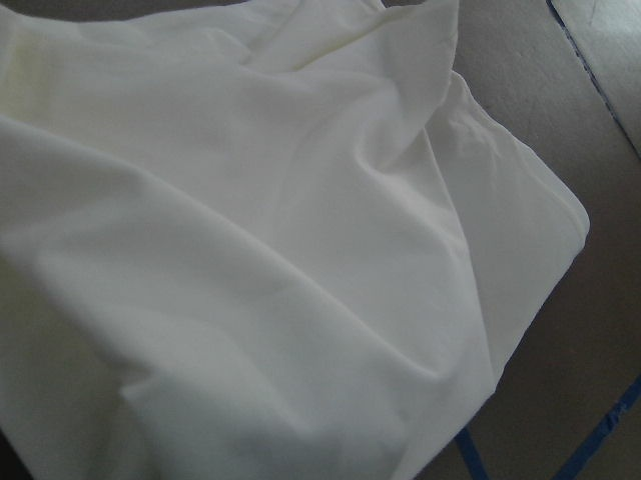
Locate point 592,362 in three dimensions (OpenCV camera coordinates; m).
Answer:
(0.186, 0.082, 0.318)

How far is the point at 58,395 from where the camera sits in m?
0.157

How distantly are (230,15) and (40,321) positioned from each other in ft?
0.605

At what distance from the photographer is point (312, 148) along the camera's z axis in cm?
24.5

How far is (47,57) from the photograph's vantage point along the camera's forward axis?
19.4cm

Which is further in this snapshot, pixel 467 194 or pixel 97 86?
pixel 467 194

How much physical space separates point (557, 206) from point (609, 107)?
0.247 metres

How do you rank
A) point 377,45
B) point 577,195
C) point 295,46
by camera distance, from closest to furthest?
point 295,46, point 377,45, point 577,195

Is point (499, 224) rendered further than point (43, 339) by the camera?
Yes

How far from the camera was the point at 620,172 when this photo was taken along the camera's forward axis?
1.487ft

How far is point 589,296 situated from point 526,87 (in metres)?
0.191

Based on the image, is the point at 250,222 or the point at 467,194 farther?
the point at 467,194

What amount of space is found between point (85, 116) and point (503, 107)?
0.313 meters

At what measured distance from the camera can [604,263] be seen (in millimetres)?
375

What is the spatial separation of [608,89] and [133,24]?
50.8 cm

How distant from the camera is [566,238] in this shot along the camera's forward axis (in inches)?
12.91

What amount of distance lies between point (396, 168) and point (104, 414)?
193 mm

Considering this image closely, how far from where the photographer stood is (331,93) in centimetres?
26.0

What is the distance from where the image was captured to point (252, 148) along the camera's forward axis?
226 mm

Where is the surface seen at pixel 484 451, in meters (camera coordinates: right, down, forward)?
(0.085, 0.109, 0.242)

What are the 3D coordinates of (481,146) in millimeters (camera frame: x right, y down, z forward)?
(111, -67, 324)

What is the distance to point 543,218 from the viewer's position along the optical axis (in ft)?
1.065

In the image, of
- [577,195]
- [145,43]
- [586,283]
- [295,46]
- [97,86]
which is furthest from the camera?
[577,195]
